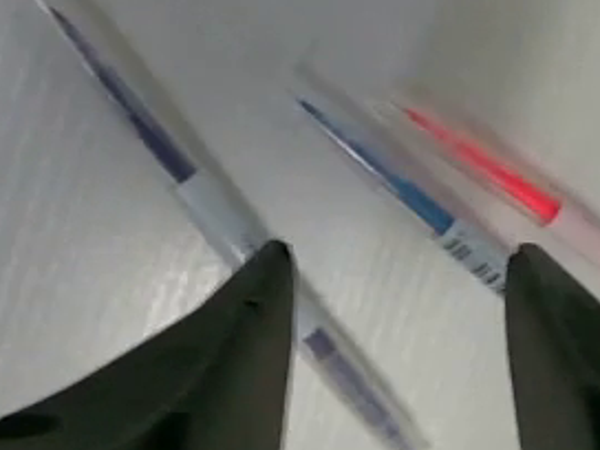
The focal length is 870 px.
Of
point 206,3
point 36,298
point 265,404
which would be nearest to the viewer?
point 265,404

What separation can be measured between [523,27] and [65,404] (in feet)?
0.48

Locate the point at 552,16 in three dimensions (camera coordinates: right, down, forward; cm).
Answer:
(6.0, -5.0, 19.9)

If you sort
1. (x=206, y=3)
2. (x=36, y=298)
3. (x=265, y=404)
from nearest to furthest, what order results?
(x=265, y=404)
(x=206, y=3)
(x=36, y=298)

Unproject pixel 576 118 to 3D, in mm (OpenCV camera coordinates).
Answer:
(69, -26, 208)

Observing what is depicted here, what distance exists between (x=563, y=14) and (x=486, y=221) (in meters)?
0.05

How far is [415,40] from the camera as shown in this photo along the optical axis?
198 mm

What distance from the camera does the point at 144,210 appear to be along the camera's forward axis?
207mm

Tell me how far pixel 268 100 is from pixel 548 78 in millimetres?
68

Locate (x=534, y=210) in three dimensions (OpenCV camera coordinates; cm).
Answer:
(5.9, -0.4, 21.4)

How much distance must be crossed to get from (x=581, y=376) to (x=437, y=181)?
124 millimetres

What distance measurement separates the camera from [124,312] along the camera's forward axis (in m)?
0.21

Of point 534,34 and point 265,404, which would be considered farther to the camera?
point 534,34

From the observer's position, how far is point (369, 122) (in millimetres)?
204

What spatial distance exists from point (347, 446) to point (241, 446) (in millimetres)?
145

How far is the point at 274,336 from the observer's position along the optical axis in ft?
0.37

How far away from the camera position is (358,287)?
218 millimetres

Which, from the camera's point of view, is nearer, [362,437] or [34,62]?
[34,62]

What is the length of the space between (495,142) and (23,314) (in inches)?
4.66

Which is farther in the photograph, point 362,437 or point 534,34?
point 362,437

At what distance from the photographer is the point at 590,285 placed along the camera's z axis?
0.22 m

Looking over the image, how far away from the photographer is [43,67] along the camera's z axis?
19.5 centimetres

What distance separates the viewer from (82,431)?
0.08 metres
